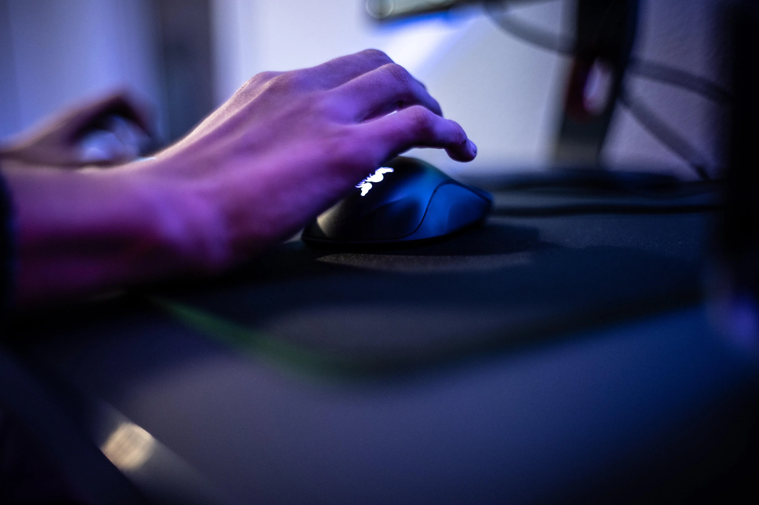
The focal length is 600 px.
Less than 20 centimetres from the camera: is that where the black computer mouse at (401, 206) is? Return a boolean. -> False
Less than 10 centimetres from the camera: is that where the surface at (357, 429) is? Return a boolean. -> False
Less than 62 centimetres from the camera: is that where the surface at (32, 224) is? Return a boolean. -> True
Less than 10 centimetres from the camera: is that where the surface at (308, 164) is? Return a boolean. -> False
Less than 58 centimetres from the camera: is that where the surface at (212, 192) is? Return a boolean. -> True
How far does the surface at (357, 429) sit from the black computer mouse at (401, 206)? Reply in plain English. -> The distance of the black computer mouse at (401, 206) from the surface at (357, 429) is about 15.4 centimetres.
